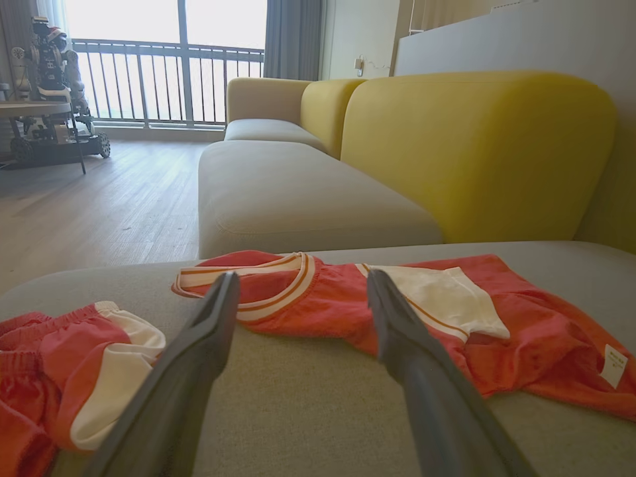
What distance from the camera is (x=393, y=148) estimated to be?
115.7 centimetres

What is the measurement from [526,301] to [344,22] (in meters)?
2.968

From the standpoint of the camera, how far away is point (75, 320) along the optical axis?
257 millimetres

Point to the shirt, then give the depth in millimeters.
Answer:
[527, 338], 291 millimeters

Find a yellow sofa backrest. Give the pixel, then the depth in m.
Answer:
(474,153), 0.776 m

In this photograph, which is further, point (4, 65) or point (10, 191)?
point (4, 65)

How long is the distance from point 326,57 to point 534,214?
300.4cm

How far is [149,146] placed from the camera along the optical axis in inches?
127.88

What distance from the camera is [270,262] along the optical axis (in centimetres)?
36.5

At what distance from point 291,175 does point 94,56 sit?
365.6cm

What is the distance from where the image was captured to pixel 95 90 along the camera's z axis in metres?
3.395

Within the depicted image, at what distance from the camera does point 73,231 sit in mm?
1366

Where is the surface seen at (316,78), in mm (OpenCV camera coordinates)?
(-19, -1748, 3602)

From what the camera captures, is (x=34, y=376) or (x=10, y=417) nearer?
(x=10, y=417)

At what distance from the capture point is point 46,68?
2199mm

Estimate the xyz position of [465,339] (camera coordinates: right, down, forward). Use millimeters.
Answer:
(129, 88, 284)

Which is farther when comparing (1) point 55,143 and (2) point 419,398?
(1) point 55,143

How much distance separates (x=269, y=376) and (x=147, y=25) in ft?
13.873

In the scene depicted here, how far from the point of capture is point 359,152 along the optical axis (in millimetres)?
1481
